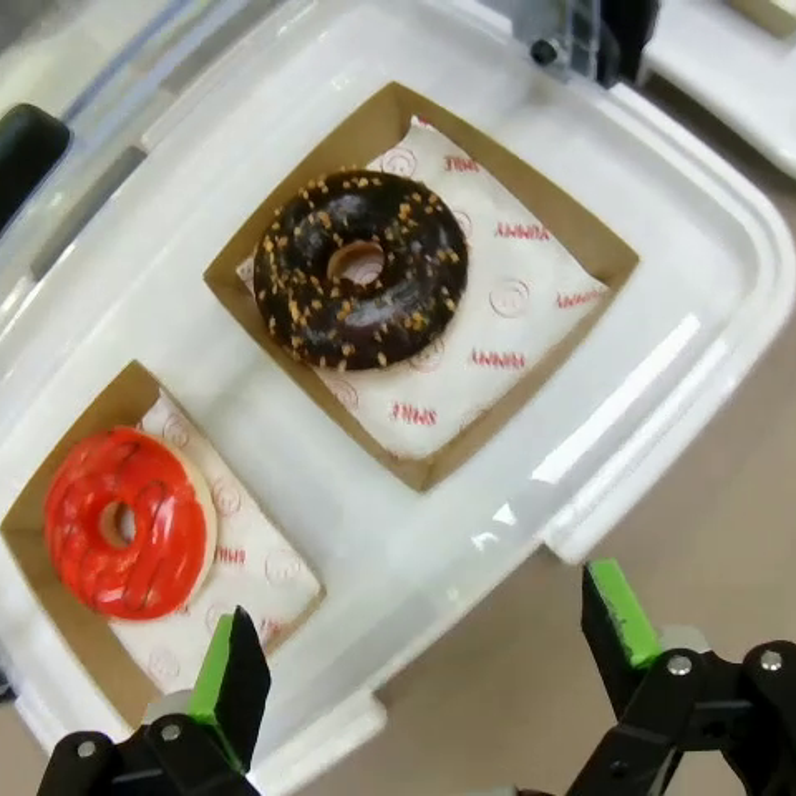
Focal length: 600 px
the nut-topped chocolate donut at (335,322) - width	89mm
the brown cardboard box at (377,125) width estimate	144mm
